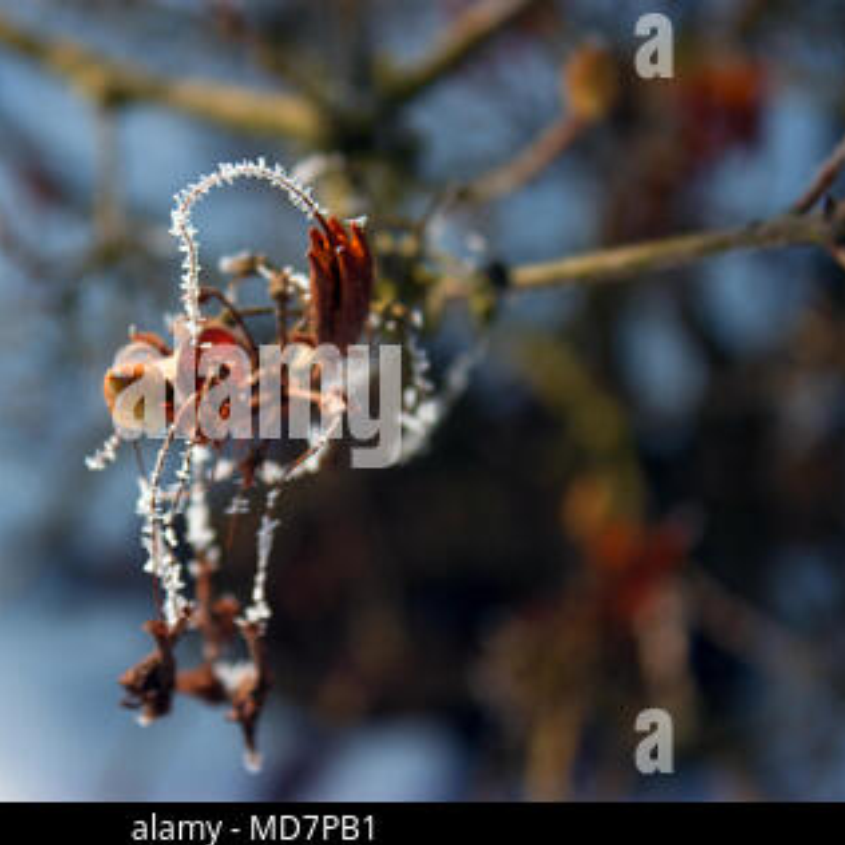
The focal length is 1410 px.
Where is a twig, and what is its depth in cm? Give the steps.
Location: (514, 167)
Opposite edges: (423, 223), (589, 124)
Apparent size = √((589 − 423)² + (223 − 124)²) = 193 px
Physical size ≈ 2.4 cm
Distance = focal length × physical size / apparent size = 1410 × 2.4 / 193 = 17.5 cm
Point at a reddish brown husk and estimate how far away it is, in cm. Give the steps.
Location: (340, 282)
Opposite edges: (338, 220), (338, 346)
Apparent size = 346 − 220 = 126 px
Physical size ≈ 1.1 cm
Distance = focal length × physical size / apparent size = 1410 × 1.1 / 126 = 12.3 cm
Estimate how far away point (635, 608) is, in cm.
21.4
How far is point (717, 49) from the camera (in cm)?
22.9
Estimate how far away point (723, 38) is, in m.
0.23
